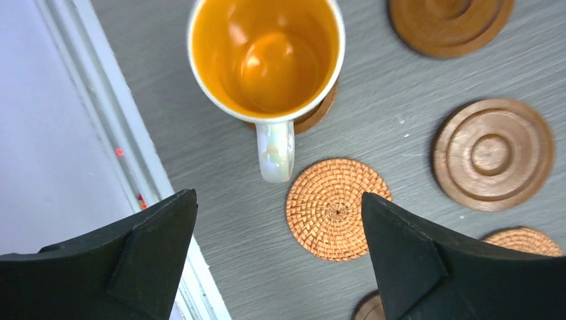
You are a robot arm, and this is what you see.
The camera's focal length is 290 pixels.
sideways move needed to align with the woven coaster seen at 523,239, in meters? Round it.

right by 0.24 meters

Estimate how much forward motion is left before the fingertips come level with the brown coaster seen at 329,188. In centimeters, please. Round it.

~8 centimeters

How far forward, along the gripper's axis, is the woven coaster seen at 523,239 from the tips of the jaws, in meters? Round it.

~0.04 meters

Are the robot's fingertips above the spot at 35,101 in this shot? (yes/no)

no

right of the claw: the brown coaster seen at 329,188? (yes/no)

yes

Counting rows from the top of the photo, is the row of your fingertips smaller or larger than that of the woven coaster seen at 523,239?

smaller

